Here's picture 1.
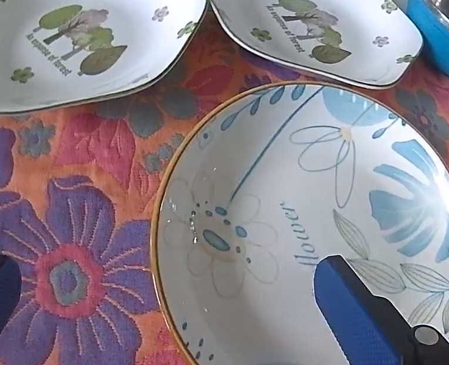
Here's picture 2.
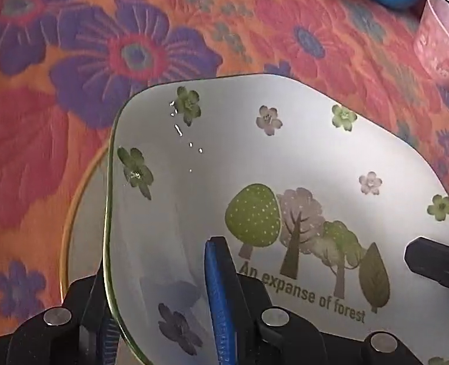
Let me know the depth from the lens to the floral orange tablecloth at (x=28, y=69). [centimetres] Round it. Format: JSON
{"result_cm": 18}
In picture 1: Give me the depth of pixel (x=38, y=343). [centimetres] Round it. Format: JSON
{"result_cm": 16}
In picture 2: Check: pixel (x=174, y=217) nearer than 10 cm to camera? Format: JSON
{"result": false}
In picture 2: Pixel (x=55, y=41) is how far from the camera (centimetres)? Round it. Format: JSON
{"result_cm": 20}
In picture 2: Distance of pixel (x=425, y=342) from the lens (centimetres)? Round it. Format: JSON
{"result_cm": 15}
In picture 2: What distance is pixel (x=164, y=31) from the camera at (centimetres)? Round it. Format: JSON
{"result_cm": 23}
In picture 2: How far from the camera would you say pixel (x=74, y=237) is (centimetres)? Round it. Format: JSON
{"result_cm": 13}
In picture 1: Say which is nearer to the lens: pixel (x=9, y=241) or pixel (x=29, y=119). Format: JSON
{"result": "pixel (x=9, y=241)"}
